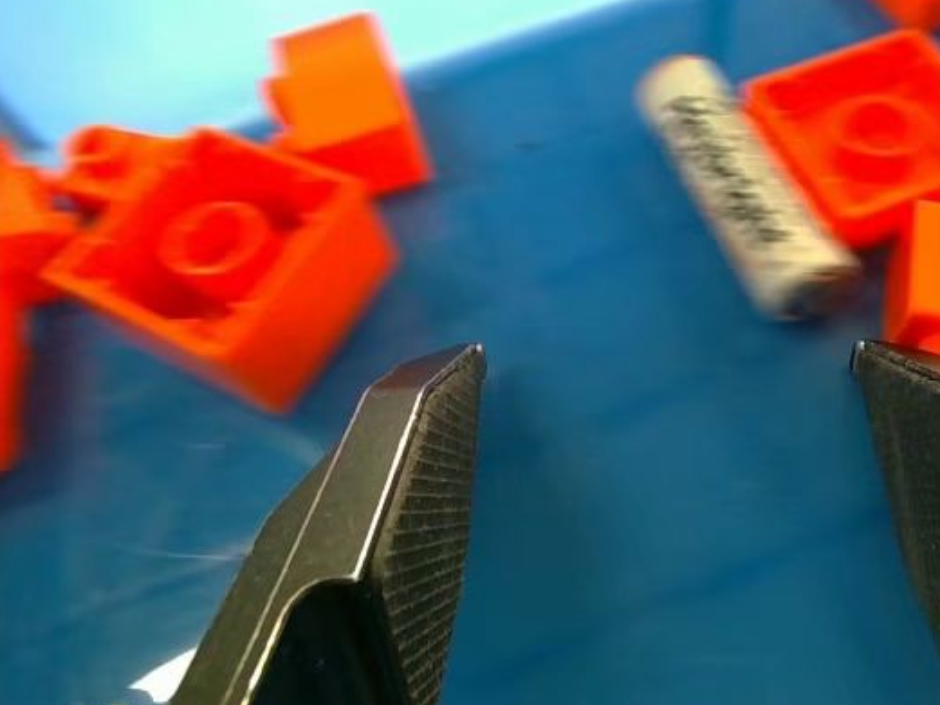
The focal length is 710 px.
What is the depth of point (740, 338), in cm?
11.1
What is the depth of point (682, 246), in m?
0.12
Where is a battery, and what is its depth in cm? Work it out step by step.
Pixel: (747, 188)
Opposite edges: (703, 216), (778, 162)
Size in the image = √((778 − 703)² + (216 − 162)²) = 92 px
Physical size ≈ 1.4 cm
Distance = focal length × physical size ÷ size in the image = 710 × 1.4 ÷ 92 = 10.8 cm
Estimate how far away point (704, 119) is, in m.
0.12
